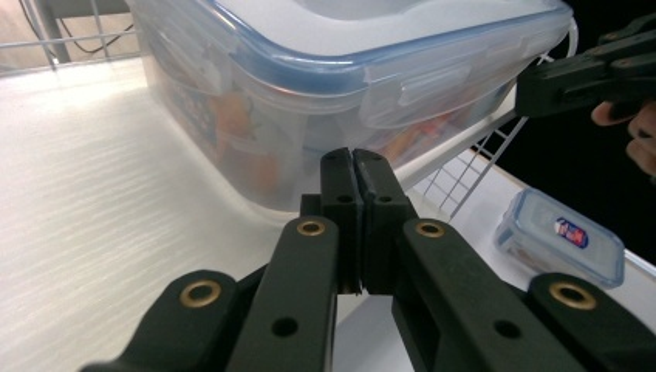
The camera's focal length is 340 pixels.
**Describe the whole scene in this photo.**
A black gripper with closed jaws points toward a large translucent plastic box with a blue-edged lid, resting on a white surface. A smaller clear lidded container sits on a lower white surface to the right, near some white wire mesh. Part of another black mechanism and some fingers show at the right edge against a dark background.

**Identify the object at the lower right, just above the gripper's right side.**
It is a clear plastic container with a lid that has a red and blue label on it.

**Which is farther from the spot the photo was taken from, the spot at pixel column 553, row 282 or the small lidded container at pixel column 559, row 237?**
the small lidded container at pixel column 559, row 237

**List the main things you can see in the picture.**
A black gripper, a large translucent lidded box, a smaller lidded container, white wire mesh, white surfaces, part of another black mechanism and someone's fingers.

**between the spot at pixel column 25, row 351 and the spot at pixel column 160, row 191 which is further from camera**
the spot at pixel column 160, row 191

